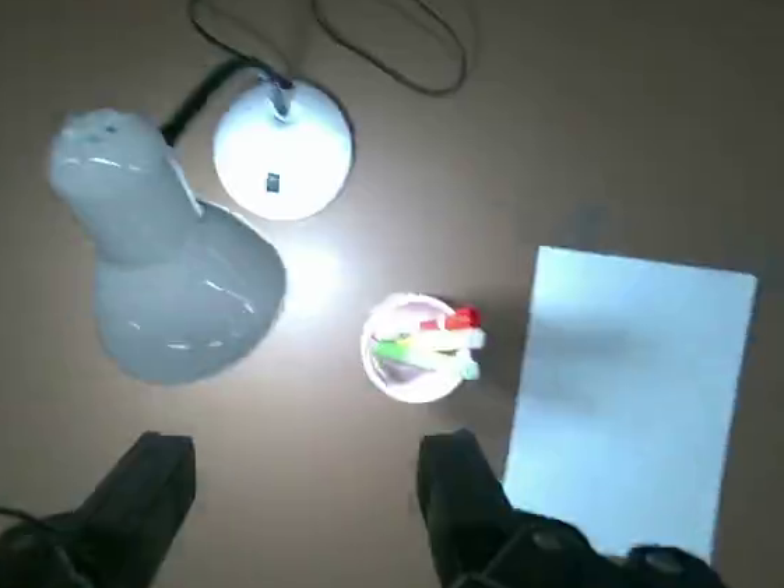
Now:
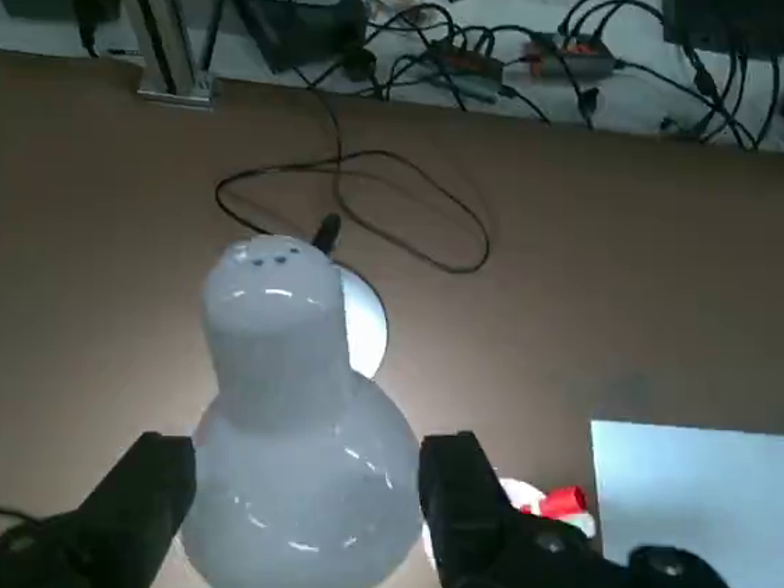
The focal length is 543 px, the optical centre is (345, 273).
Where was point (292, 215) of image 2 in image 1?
[268, 31]
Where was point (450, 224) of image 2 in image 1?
[430, 41]
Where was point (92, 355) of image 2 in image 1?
hidden
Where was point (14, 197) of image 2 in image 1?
[6, 12]
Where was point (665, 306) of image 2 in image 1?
[649, 139]
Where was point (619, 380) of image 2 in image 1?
[577, 212]
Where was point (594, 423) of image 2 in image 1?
[541, 253]
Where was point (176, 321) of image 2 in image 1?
hidden
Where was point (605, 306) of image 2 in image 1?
[582, 137]
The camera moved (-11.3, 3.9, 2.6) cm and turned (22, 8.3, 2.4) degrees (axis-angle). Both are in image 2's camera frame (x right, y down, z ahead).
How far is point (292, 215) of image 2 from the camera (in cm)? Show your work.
Same point in image 1: (268, 31)
Lens distortion: small
Corrected for the turn = (268, 31) rotated by (-22, -8.3, -2.4) degrees = (190, 255)
Shift in x = 190 - 292 = -102 px
Pixels from centre = 190 - 345 = -155 px
Depth = (focal length · move right - pixels from centre · move ahead) / shift = (543 · (-11.3) - (-155) · 2.6) / (-102) = (-6135.9 - (-403)) / (-102) = -5732.9 / (-102) = 56.2 cm
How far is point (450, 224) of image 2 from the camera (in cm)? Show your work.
Same point in image 1: (430, 41)
Lens distortion: small
Corrected for the turn = (430, 41) rotated by (-22, -8.3, -2.4) degrees = (341, 262)
Shift in x = 341 - 450 = -109 px
Pixels from centre = 341 - 345 = -4 px
Depth = (focal length · move right - pixels from centre · move ahead) / shift = (543 · (-11.3) - (-4) · 2.6) / (-109) = (-6135.9 - (-10.4)) / (-109) = -6125.5 / (-109) = 56.2 cm
